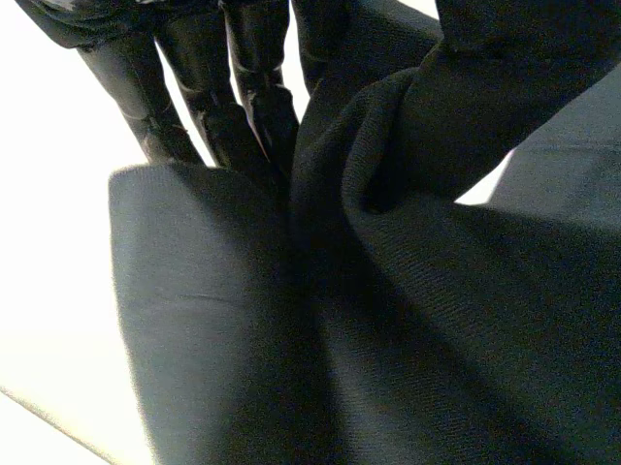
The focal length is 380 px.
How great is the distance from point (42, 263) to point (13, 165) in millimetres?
144

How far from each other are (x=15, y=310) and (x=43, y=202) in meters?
0.16

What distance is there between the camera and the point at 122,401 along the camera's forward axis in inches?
23.51

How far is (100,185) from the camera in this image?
0.55 meters

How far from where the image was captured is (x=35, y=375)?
0.57 metres

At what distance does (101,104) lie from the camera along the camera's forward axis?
541 mm

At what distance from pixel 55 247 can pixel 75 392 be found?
8.95 inches

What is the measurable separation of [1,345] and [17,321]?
4.2 centimetres

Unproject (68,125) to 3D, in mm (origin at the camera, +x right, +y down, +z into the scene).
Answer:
(-344, -157, 534)

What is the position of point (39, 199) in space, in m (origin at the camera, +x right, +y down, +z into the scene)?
(-0.388, -0.052, 0.538)

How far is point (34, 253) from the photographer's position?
545mm

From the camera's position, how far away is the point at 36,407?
56.7cm

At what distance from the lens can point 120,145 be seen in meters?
0.55

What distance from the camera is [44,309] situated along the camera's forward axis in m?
0.56

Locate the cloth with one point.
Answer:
[437, 321]
